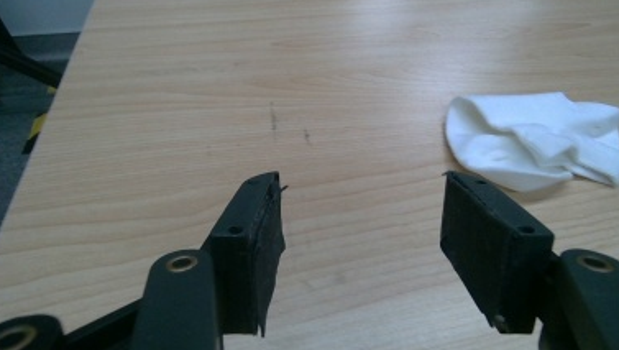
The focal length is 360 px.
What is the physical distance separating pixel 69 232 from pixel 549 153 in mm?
278

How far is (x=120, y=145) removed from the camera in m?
0.232

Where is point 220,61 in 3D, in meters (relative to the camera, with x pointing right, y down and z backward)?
(-0.072, -0.092, -0.294)

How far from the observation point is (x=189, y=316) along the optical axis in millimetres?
55

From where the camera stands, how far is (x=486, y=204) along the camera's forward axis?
79 mm

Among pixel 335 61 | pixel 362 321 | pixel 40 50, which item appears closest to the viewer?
pixel 362 321

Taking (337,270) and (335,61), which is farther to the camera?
(335,61)

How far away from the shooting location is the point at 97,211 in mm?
200

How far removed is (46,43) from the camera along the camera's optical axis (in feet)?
4.598

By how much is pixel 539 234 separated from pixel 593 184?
19.9 centimetres

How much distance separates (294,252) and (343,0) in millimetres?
292

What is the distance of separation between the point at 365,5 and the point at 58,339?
1.245 feet

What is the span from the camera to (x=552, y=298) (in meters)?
0.066

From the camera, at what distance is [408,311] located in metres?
0.165

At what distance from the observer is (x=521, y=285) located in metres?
0.070

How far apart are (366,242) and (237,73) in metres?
0.174

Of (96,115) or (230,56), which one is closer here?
(96,115)

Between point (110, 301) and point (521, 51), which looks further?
point (521, 51)

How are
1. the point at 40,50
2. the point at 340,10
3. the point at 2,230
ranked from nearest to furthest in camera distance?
1. the point at 2,230
2. the point at 340,10
3. the point at 40,50

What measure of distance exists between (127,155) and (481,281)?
216mm

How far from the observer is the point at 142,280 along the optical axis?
0.174 meters

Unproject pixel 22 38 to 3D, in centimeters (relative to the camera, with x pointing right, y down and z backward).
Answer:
(-107.3, -51.0, -138.0)

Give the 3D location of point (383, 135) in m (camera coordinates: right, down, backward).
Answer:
(0.050, -0.027, -0.241)
